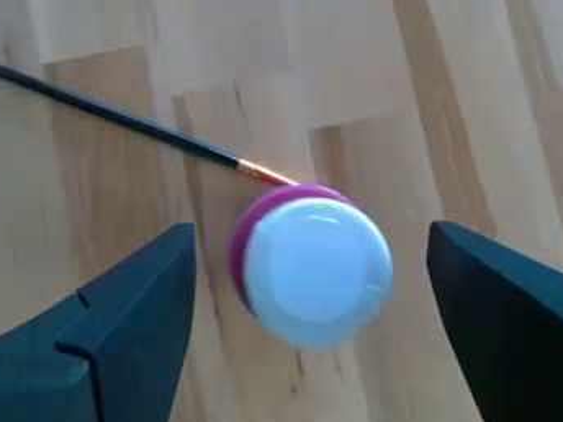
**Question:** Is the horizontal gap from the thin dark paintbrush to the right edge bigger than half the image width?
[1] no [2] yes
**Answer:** [2] yes

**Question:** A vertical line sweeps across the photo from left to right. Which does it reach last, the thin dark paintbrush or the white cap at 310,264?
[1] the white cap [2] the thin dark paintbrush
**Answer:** [1] the white cap

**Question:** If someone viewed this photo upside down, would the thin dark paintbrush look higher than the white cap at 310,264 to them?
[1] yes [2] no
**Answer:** [2] no

